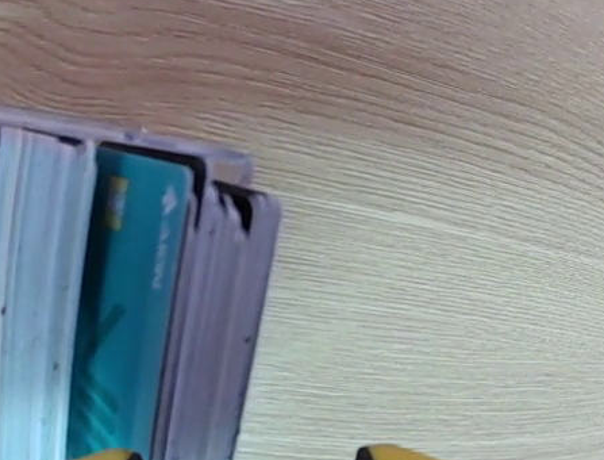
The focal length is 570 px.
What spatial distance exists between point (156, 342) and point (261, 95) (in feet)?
0.325

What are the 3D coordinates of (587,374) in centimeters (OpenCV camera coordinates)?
(13.3, 6.7, 23.0)

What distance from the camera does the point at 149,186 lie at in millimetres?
98

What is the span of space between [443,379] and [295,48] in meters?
0.132

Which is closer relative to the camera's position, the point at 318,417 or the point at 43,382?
the point at 43,382

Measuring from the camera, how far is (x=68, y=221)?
104mm

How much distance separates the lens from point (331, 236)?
18.7 cm

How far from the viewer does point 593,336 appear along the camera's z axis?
0.227 m

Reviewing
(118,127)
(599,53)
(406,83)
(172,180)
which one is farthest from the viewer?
(599,53)

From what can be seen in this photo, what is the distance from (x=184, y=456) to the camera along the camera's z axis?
103 mm

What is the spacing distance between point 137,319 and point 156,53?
0.096 metres

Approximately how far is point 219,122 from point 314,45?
0.129 feet

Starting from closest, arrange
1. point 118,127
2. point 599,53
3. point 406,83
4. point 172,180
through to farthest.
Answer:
point 172,180 → point 118,127 → point 406,83 → point 599,53

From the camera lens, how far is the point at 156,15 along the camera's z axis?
0.162 meters

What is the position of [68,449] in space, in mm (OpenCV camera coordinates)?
(-50, 50, 112)

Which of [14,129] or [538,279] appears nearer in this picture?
[14,129]

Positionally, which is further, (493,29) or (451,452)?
(451,452)

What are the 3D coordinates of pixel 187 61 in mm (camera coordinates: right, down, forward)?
(-35, -51, 167)

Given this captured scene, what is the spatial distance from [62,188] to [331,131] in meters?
0.100

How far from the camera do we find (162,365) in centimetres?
9.8

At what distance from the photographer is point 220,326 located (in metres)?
0.101

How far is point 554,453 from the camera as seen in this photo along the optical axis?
0.234 meters

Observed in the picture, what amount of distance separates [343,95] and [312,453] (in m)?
0.127
